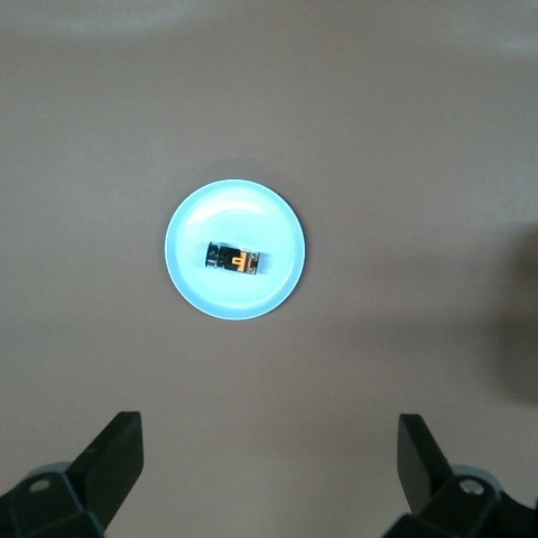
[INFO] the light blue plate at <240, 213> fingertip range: 44.4 centimeters
